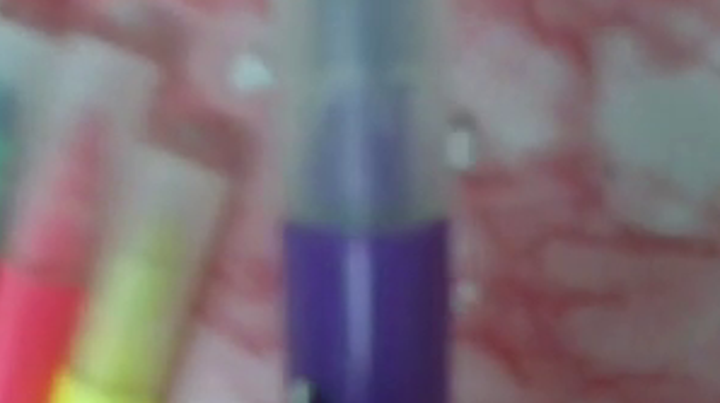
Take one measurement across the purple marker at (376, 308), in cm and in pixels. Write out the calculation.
Real size: about 1.3 cm
Opposite edges: (289, 310), (449, 307)
Size in pixels = sqrt((449 - 289)^2 + (310 - 307)^2) = 160 px
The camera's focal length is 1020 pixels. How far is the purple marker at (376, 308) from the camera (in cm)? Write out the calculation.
Distance from the camera = focal length * real size / size in pixels = 1020 * 1.3 / 160 = 8.3 cm
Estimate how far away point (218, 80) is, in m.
0.15
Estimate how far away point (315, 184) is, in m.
0.08
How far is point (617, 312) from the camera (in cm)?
14.4
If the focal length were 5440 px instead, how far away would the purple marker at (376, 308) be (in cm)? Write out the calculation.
Distance from the camera = focal length * real size / size in pixels = 5440 * 1.3 / 160 = 44.2 cm
